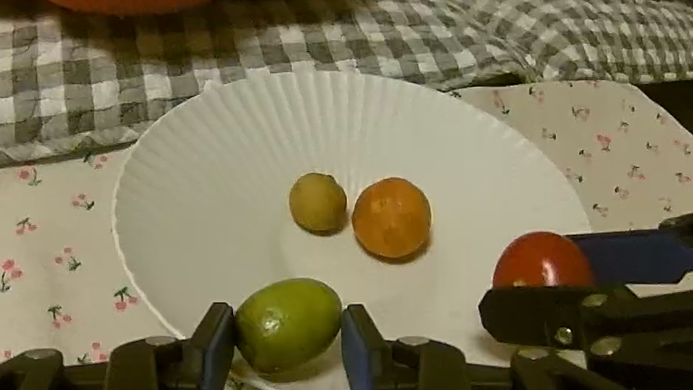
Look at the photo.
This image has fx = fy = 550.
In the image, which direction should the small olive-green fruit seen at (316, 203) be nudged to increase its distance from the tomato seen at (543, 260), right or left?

Left

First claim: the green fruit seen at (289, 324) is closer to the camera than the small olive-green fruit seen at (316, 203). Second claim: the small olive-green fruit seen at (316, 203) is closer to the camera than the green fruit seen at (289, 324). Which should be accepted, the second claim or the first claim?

The first claim

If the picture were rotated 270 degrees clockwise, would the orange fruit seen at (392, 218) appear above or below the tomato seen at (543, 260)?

Below

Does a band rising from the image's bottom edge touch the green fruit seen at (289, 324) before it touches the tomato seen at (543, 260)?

Yes

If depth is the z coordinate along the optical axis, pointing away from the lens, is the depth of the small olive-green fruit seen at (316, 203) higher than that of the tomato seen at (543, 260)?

Yes

